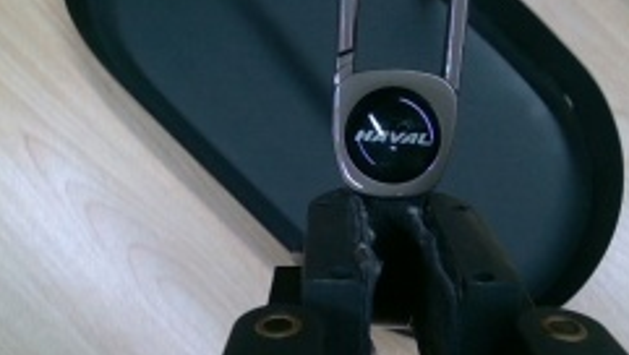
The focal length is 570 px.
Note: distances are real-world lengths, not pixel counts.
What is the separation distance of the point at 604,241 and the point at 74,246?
0.825ft

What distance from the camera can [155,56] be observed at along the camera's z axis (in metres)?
0.290

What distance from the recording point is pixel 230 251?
27.8 centimetres

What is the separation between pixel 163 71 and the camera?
0.947 feet

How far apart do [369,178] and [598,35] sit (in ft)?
0.789

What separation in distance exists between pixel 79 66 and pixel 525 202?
0.231 metres

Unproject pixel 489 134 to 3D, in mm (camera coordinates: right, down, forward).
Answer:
(87, -21, 280)

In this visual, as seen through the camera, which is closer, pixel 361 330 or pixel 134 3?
pixel 361 330

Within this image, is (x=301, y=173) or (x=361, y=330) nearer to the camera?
(x=361, y=330)

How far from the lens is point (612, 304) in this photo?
0.890ft

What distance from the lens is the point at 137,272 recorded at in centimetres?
27.8

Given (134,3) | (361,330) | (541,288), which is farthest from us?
(134,3)

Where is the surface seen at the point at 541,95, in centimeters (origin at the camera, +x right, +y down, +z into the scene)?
(11.4, -4.1, 28.2)

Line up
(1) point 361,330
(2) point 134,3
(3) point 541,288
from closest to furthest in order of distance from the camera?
(1) point 361,330, (3) point 541,288, (2) point 134,3

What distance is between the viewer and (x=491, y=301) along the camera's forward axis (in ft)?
0.247

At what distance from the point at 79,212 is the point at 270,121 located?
0.339 feet

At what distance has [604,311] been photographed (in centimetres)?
27.1

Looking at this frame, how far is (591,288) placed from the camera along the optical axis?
27.2cm

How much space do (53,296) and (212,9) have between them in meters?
0.161

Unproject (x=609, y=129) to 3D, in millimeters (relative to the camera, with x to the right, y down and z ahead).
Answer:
(140, -23, 265)

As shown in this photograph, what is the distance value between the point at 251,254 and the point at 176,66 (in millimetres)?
100

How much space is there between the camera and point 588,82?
0.885ft
